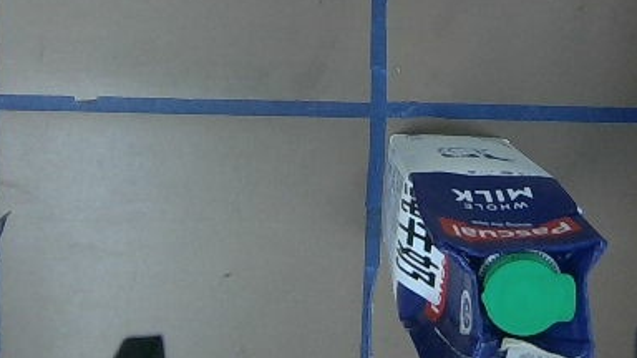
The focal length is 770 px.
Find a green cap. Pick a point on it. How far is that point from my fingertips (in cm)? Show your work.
Where the fingertips would meet: pixel (395, 347), depth ≈ 16.0 cm
Green cap: pixel (528, 297), depth ≈ 29.6 cm
Ahead = object depth − fingertip depth = 29.6 − 16.0 = 13.6 cm
Right of the fingertips ≈ 6.1 cm
Down from the fingertips ≈ 3.0 cm
Distance = √(ahead² + right² + down²) = √(13.6² + 6.1² + 3.0²) = 15.2 cm
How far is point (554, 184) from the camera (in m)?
0.364
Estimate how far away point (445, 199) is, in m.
0.351
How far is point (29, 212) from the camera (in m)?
0.488
